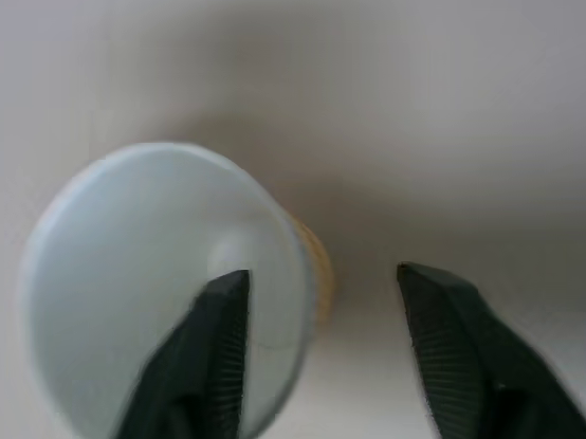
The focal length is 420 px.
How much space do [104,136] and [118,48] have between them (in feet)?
0.15

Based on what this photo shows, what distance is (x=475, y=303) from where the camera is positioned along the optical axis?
0.08 metres

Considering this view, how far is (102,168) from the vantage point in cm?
10.8

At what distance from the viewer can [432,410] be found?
3.23 inches

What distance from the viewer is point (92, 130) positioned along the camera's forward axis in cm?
21.5

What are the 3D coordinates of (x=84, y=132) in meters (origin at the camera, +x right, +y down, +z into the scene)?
(-0.111, -0.046, 0.217)

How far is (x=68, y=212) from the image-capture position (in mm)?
110

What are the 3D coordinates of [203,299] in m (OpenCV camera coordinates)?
(-0.017, 0.016, 0.080)

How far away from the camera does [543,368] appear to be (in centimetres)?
6.6

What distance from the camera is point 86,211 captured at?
110mm

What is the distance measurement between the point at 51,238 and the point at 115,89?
124mm

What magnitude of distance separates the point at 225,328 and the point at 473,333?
4.2 cm

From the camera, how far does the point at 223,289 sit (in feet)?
0.28

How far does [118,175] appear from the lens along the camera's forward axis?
0.355 feet

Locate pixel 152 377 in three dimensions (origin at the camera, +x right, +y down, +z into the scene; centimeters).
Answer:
(-2.2, 2.5, 6.4)
